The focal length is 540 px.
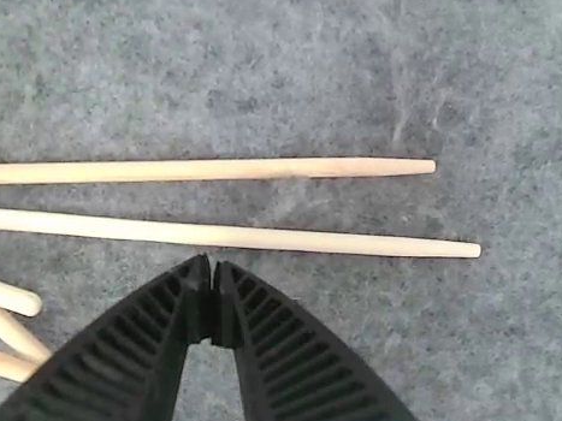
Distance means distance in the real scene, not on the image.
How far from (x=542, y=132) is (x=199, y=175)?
105 mm

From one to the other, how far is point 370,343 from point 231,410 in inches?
1.71

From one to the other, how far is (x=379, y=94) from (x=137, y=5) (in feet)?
0.246

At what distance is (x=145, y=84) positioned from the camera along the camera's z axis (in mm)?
152

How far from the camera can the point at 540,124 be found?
0.170m

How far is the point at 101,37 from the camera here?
150mm

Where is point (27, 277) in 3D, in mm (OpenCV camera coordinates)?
(-69, 18, 145)

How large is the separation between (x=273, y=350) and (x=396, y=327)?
70mm

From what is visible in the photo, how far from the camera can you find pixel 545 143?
17.0 cm

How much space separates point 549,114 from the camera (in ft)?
0.559

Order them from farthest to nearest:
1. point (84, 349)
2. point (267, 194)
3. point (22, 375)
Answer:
point (267, 194) → point (22, 375) → point (84, 349)

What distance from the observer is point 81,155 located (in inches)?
5.85

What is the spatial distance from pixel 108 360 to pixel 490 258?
0.118m

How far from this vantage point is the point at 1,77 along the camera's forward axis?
0.145 m

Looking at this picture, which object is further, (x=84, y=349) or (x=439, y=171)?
(x=439, y=171)

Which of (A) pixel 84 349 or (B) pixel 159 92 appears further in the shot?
(B) pixel 159 92

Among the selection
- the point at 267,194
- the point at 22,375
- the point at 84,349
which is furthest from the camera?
the point at 267,194

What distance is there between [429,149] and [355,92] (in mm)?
28

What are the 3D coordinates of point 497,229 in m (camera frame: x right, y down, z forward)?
(0.065, 0.005, 0.167)

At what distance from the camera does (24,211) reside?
14.5cm

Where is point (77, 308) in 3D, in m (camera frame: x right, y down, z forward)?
(-0.055, 0.027, 0.147)

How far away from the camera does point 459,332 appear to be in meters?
0.164
